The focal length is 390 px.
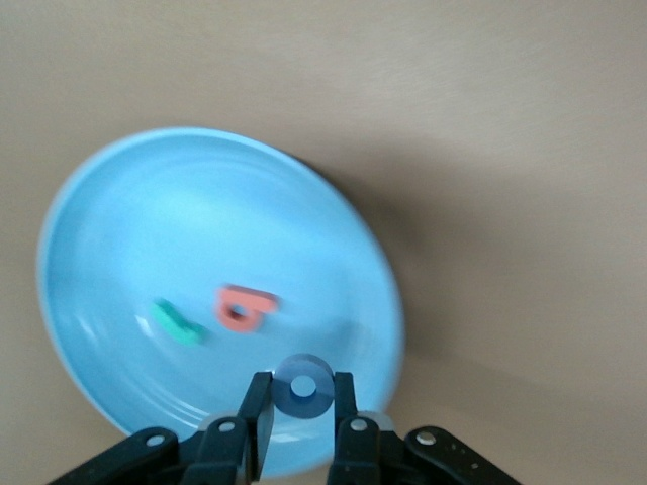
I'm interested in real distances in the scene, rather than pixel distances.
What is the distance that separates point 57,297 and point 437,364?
0.219m

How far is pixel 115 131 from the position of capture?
212 mm

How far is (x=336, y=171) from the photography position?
19.9cm

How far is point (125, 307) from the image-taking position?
0.752 ft

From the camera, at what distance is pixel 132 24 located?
0.640 ft

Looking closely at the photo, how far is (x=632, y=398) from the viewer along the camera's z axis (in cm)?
20.8

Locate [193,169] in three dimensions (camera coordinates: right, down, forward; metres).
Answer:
(-0.067, -0.039, 0.198)

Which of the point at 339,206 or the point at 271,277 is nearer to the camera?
the point at 339,206

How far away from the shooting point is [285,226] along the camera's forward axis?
202 millimetres

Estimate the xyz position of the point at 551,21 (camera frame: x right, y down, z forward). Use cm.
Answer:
(9.7, -9.8, 16.8)

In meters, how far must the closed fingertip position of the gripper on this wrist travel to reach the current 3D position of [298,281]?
0.063

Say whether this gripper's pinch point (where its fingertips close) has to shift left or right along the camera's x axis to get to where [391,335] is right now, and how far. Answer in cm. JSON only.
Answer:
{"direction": "right", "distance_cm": 4.2}

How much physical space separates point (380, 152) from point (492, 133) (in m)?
0.053

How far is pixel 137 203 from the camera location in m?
0.210

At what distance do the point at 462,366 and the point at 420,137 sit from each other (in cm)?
12.6

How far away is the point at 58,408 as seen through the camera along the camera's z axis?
270mm

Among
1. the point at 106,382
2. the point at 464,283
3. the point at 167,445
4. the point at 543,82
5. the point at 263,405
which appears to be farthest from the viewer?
the point at 106,382

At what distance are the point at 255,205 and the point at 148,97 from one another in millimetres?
81

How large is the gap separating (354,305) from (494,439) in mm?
119

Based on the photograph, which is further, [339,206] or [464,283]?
[464,283]

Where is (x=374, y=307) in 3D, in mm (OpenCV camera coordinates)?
(24, 30, 195)

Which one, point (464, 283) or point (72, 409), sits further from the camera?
point (72, 409)

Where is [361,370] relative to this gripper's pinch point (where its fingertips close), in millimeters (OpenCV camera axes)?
(28, 2, 40)

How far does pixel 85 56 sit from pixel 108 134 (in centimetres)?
4.0

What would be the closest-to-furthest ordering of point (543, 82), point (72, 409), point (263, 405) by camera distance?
point (263, 405)
point (543, 82)
point (72, 409)

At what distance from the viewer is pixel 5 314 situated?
256mm

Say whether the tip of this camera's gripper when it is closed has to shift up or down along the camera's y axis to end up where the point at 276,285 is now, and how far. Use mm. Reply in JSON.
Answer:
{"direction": "up", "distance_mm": 41}
